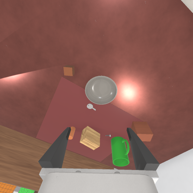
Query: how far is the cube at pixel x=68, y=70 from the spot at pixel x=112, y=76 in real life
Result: 154 millimetres
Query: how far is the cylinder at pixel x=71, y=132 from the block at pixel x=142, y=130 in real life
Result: 318 millimetres
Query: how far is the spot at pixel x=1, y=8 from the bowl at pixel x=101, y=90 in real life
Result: 373 millimetres
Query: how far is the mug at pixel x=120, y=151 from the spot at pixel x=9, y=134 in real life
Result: 825 millimetres
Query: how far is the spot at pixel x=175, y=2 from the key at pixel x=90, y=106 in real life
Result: 401 millimetres
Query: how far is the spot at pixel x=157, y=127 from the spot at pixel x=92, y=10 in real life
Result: 532 millimetres
